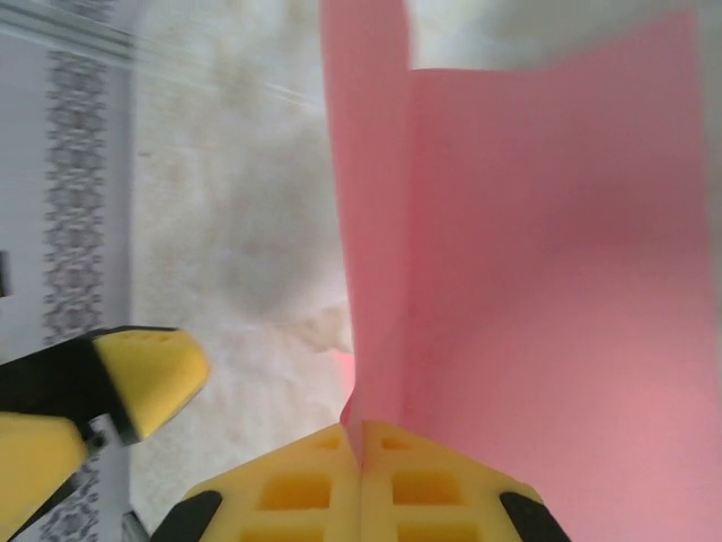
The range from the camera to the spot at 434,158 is 18.7 centimetres.
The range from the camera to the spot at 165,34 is 53.5 centimetres.
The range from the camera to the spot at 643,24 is 13.3 centimetres.
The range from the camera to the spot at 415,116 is 19.8 centimetres.
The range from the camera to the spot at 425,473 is 7.0 centimetres.
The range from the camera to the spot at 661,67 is 12.8 centimetres.
